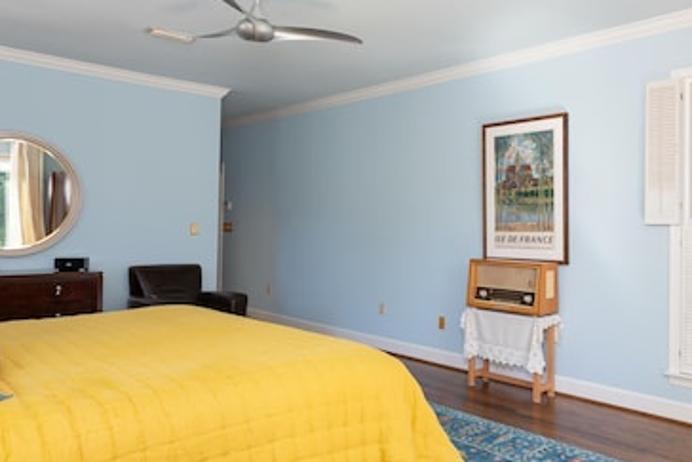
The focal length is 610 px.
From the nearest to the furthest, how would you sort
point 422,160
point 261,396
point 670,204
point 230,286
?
point 261,396 < point 670,204 < point 422,160 < point 230,286

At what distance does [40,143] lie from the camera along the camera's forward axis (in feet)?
16.9

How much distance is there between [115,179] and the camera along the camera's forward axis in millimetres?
5493

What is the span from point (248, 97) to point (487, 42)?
2993mm

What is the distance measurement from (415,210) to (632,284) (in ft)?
7.04

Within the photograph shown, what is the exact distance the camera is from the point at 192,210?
593 cm

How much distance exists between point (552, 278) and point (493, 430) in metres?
1.21

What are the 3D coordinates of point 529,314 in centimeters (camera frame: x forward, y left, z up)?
(413, -129, -59)

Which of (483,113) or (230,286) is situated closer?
(483,113)

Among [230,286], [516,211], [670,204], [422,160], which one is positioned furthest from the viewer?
[230,286]

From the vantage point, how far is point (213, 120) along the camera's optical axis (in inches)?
238

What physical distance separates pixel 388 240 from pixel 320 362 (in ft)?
12.0

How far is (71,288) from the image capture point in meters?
4.87

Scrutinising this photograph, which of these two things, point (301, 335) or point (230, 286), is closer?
point (301, 335)

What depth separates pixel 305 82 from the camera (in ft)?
18.8

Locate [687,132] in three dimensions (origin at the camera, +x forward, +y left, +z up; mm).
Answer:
(3528, -2125, 615)

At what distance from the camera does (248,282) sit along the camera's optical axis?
7684mm

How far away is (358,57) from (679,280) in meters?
2.89

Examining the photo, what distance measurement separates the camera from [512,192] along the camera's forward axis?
458cm

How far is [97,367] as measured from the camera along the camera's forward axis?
83.0 inches

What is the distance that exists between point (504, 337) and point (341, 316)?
230cm

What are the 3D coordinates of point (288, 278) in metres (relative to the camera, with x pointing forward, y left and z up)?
(6.99, 0.62, -0.53)

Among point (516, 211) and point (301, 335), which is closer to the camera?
point (301, 335)
